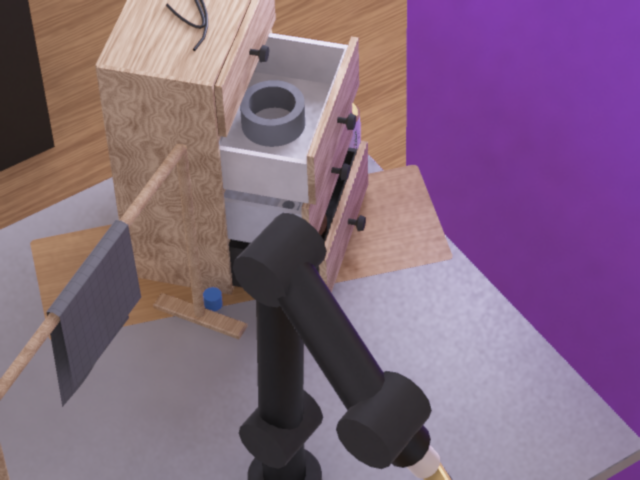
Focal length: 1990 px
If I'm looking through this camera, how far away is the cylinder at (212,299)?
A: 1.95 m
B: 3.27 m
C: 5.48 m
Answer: B: 3.27 m
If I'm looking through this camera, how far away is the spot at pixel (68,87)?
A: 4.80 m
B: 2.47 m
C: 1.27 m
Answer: A: 4.80 m
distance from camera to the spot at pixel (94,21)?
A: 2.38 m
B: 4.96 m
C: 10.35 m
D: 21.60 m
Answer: B: 4.96 m
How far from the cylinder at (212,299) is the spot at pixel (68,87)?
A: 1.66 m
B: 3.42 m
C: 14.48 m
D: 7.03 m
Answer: A: 1.66 m
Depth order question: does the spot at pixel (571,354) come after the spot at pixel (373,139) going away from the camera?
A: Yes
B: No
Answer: B: No
